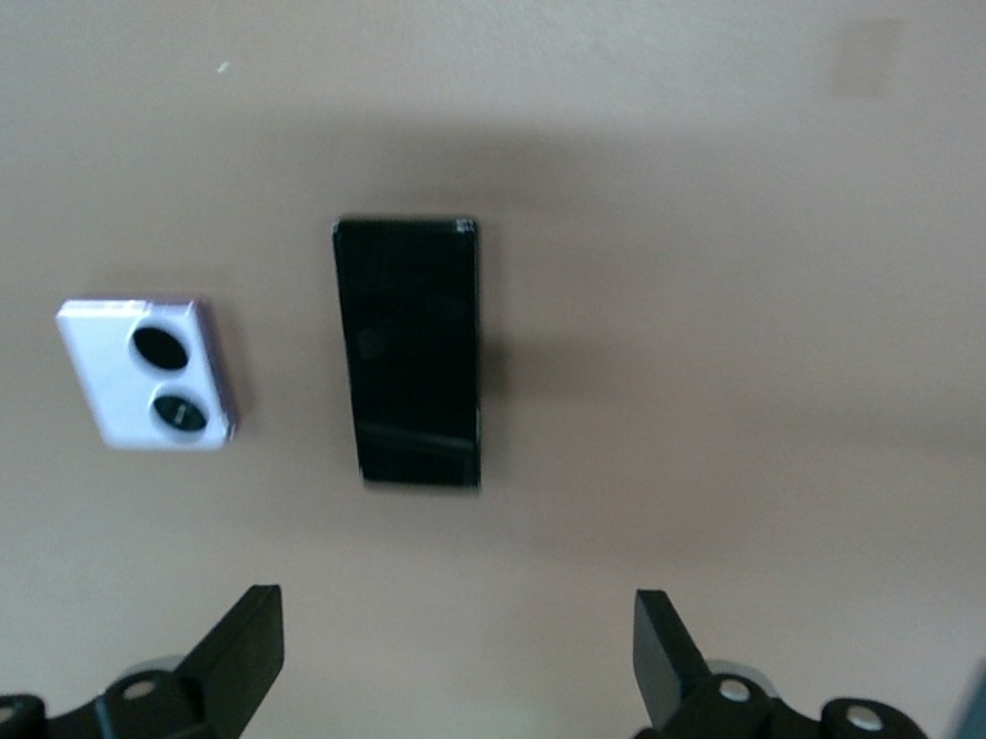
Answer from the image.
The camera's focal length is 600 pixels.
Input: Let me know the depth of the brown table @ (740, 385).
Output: It's roughly 32.3 cm from the lens.
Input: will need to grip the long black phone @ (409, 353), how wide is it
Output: The long black phone @ (409, 353): about 7.1 cm.
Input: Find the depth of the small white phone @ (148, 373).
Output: It's 32.7 cm away.
